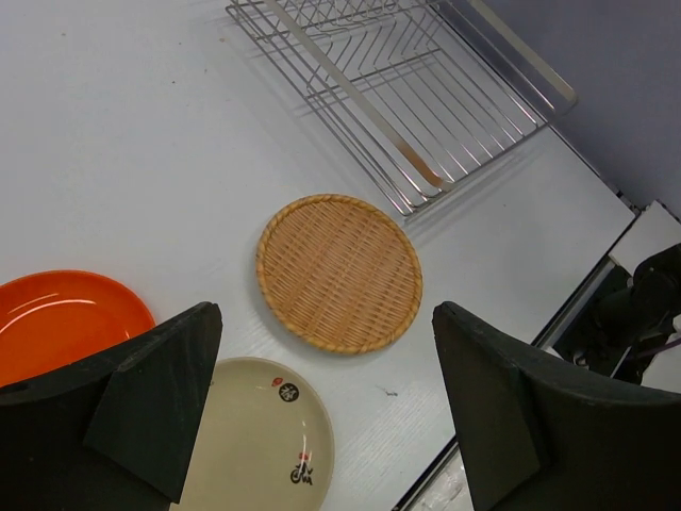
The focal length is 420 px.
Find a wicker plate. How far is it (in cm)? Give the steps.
Position in the image: (338, 270)
Edges: (278, 213), (400, 335)
Span in the image = √((400 − 278)² + (335 − 213)²) = 173 px
Actual span ≈ 17.5 cm
Depth = focal length × actual span ÷ span in the image = 420 × 17.5 ÷ 173 = 42.5 cm
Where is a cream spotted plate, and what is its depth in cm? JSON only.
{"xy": [263, 449], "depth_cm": 34.8}
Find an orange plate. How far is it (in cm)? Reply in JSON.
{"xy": [62, 316], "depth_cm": 34.0}
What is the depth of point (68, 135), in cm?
41.6
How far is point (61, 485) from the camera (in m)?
0.07
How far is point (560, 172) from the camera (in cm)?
64.6
